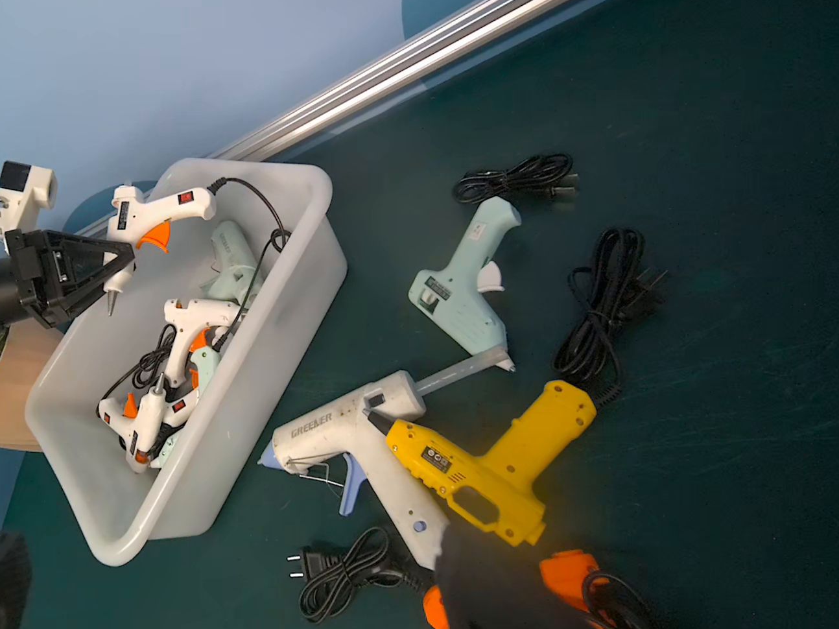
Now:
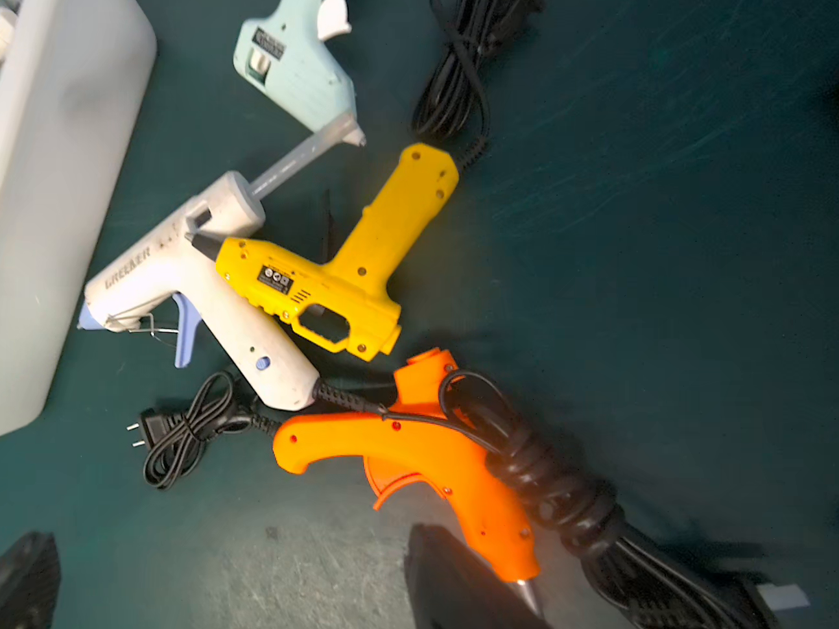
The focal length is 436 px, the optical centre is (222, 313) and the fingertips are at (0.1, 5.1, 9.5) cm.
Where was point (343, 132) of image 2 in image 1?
[497, 359]
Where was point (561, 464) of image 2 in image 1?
out of view
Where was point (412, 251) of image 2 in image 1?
[555, 462]
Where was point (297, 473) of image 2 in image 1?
out of view
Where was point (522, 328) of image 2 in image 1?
[663, 551]
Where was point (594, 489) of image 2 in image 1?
out of view
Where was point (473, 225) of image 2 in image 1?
[611, 453]
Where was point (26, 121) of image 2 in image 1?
[265, 315]
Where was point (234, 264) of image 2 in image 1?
[402, 440]
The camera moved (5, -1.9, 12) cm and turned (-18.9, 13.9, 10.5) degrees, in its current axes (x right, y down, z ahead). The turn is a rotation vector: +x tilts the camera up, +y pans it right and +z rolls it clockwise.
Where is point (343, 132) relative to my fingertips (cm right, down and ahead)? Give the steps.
In image 1: (497, 359)
Lens distortion: small, but non-square pixels can throw off triangulation
Estimated depth: about 26.4 cm
Right of the camera: about 7.3 cm
Down from the camera: about -10.2 cm
Offset = (right, down, depth) - fingertips = (7.3, -10.2, 26.4) - (0.1, 5.1, 9.5) = (7.2, -15.3, 16.9) cm
Between the fingers? no
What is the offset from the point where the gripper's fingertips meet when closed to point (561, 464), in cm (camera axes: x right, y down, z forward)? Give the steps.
In image 1: out of view, so can't triangulate
Estimated depth: about 18.6 cm
Right of the camera: about 14.5 cm
Down from the camera: about 6.1 cm
Offset = (right, down, depth) - fingertips = (14.5, 6.1, 18.6) - (0.1, 5.1, 9.5) = (14.4, 1.0, 9.1) cm
Between the fingers? no
